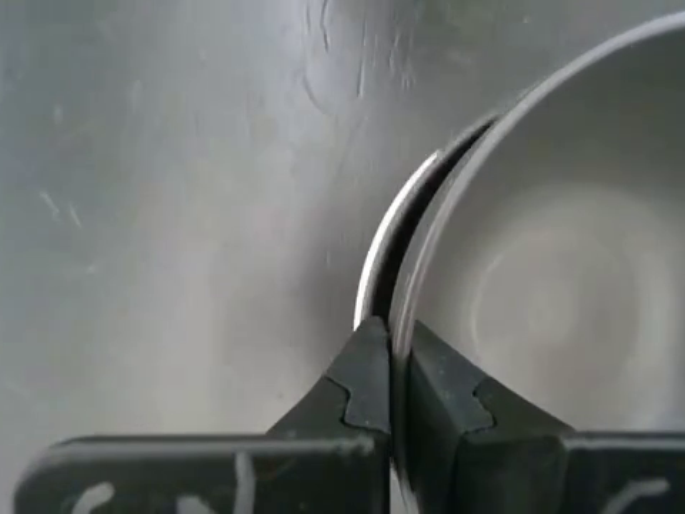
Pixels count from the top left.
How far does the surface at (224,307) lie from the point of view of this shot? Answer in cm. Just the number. 21.2
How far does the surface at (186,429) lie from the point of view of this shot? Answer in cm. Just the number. 21.3
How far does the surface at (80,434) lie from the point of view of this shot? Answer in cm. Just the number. 21.2
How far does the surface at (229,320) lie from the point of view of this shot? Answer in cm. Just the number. 21.2
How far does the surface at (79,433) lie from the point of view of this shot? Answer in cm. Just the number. 21.2
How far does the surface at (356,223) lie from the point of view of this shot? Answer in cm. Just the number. 21.2
